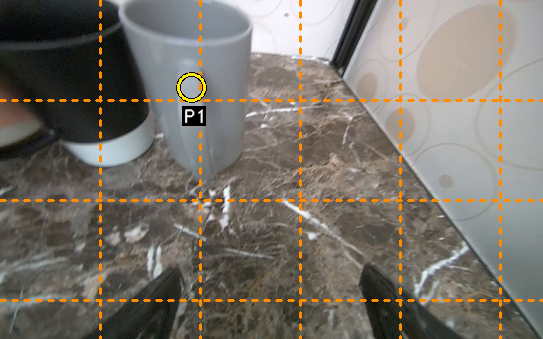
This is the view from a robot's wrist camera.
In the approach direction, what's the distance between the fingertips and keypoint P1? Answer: Approximately 0.049 m.
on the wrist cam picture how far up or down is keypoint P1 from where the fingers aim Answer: Jog 0.077 m up.
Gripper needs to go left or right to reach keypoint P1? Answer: From what I can see, left.
